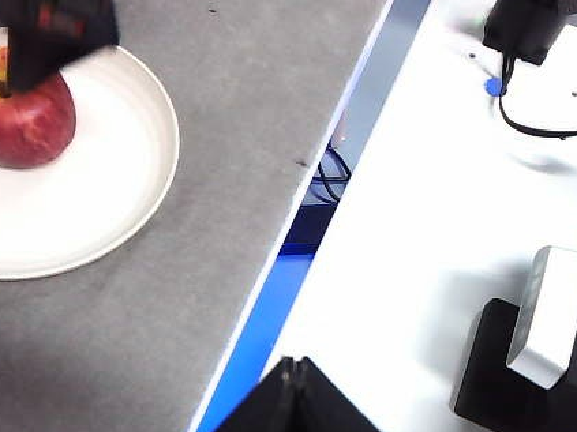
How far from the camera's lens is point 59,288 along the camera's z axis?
412 millimetres

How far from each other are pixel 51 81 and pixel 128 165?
0.075 metres

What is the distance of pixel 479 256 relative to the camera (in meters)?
0.473

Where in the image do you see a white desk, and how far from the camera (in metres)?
(449, 222), 0.484 metres

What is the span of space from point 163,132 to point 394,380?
0.245 m

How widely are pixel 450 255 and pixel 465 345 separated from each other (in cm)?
7.0

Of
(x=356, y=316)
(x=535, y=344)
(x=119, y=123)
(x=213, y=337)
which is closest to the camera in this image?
(x=535, y=344)

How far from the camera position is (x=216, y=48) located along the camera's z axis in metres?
0.522

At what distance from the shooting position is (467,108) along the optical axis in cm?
53.5

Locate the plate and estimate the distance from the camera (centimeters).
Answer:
(107, 195), 44.0 centimeters

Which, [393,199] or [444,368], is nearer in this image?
[444,368]

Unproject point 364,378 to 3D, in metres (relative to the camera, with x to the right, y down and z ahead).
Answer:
(0.053, 0.112, 0.420)

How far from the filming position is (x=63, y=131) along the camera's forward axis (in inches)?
17.20

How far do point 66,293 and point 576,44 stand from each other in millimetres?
493

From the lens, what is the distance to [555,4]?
492 mm

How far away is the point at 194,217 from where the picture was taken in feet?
1.476

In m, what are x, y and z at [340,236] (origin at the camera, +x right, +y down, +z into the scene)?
(0.039, 0.016, 0.467)

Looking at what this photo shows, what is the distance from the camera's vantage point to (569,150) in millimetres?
528
